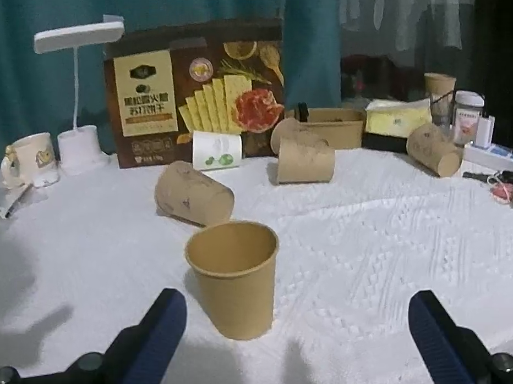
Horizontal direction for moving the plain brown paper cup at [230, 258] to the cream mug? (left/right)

left

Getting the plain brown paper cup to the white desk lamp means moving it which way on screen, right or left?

left

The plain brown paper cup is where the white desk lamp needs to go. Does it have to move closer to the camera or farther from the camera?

closer

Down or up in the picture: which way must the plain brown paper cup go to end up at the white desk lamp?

up

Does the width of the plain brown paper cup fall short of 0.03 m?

No

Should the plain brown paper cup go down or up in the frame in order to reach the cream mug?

up

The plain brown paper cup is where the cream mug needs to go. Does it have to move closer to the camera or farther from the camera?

closer

